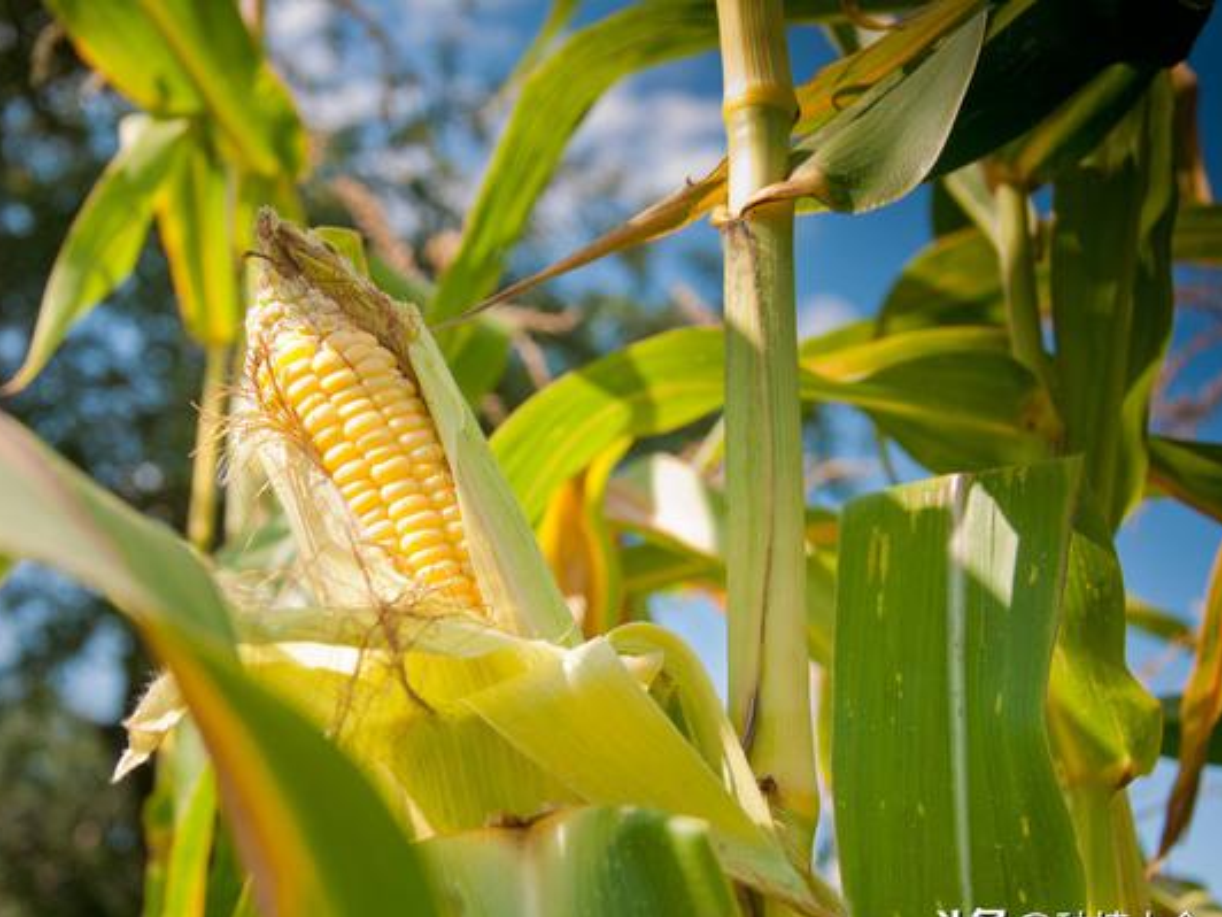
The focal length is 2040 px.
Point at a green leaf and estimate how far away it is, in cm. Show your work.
Location: (690, 387)
Opposite edges: (497, 433), (1039, 391)
Size in the image = sqrt((1039 - 497)^2 + (433 - 391)^2) = 544 px
Real size ≈ 23.6 cm
Distance from the camera = focal length * real size / size in the image = 2040 * 23.6 / 544 = 88.5 cm
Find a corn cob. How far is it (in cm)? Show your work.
Location: (364, 430)
Opposite edges: (267, 242), (474, 610)
Size in the image = sqrt((474 - 267)^2 + (610 - 242)^2) = 422 px
Real size ≈ 13.7 cm
Distance from the camera = focal length * real size / size in the image = 2040 * 13.7 / 422 = 66.2 cm
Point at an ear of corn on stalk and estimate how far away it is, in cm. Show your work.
Location: (439, 587)
Opposite edges: (251, 270), (784, 867)
Size in the image = sqrt((784 - 251)^2 + (867 - 270)^2) = 800 px
Real size ≈ 24.3 cm
Distance from the camera = focal length * real size / size in the image = 2040 * 24.3 / 800 = 62.0 cm
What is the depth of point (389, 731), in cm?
59.4
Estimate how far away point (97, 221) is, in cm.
117.0
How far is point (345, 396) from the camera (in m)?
0.659
